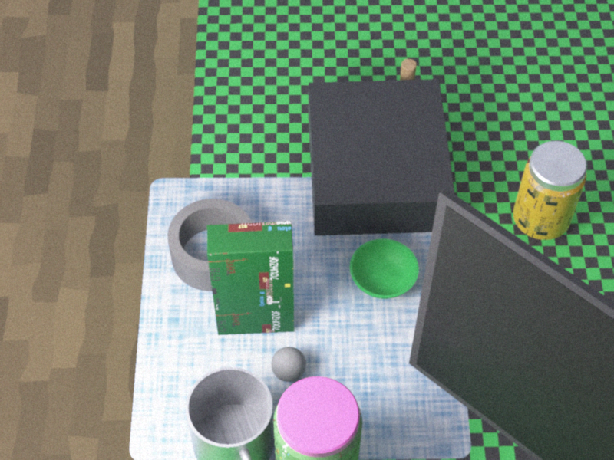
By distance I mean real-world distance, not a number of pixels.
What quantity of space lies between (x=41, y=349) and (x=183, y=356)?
0.914 metres

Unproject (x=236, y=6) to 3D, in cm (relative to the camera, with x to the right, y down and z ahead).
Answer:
(-10.1, -31.9, 161.6)

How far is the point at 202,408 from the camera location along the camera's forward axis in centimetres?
124.3

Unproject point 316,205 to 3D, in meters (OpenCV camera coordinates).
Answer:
(0.011, -0.030, 1.346)

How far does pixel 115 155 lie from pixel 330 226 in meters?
1.113

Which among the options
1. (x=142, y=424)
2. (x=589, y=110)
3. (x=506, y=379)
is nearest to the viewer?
(x=506, y=379)

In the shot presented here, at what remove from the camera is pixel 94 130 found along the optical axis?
243.5cm

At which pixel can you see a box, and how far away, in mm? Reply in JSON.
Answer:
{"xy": [377, 156], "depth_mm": 1385}

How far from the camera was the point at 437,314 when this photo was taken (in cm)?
107.3

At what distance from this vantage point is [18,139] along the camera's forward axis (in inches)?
95.36

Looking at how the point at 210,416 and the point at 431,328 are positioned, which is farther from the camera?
the point at 210,416

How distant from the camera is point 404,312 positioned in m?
1.345

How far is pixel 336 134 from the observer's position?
1.403 metres

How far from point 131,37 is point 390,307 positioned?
1433mm

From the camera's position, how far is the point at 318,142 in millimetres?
1396

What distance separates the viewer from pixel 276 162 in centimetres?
146.6

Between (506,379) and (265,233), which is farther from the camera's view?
(265,233)

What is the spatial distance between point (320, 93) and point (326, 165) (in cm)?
11.4

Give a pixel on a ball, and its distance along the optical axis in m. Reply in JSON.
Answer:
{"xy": [288, 364], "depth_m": 1.265}
